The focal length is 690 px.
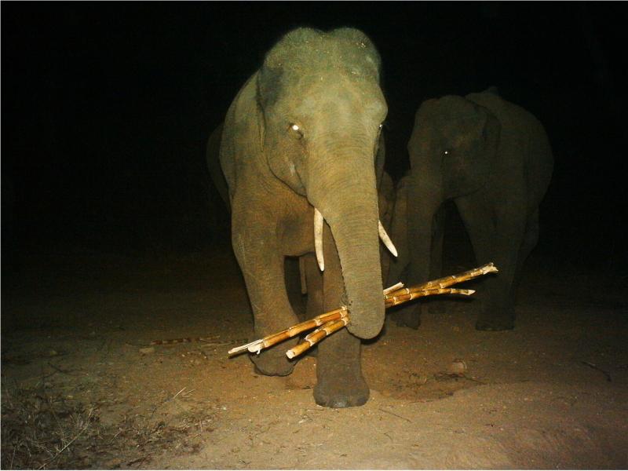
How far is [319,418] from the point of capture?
4703 mm

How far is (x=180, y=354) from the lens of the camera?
21.3 feet

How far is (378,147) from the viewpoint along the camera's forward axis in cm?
545

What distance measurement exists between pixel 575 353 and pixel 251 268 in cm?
319

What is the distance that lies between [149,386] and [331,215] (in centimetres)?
225

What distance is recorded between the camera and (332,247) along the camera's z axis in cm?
535

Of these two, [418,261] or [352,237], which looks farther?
[418,261]

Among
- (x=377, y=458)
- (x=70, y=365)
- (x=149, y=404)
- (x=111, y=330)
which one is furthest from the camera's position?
(x=111, y=330)

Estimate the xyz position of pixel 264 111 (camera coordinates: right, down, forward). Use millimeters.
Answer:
(-362, -918, 5098)

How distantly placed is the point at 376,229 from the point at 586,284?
7265mm

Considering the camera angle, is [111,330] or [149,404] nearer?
[149,404]

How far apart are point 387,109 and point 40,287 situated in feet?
25.4

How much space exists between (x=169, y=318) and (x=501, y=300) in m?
3.90

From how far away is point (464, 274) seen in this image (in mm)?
5727

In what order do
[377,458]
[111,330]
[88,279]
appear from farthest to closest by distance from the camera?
[88,279] > [111,330] > [377,458]

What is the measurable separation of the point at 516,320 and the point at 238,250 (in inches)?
158

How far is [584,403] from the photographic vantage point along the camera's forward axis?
4734 millimetres

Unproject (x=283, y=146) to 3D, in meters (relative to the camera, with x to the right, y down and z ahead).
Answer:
(-0.21, -0.63, 4.90)

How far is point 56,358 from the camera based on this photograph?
6258mm

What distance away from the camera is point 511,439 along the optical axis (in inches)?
163

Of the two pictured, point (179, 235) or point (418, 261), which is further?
point (179, 235)

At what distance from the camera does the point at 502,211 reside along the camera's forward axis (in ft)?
28.2

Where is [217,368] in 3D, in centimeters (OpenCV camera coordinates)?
(-84, 117, 607)
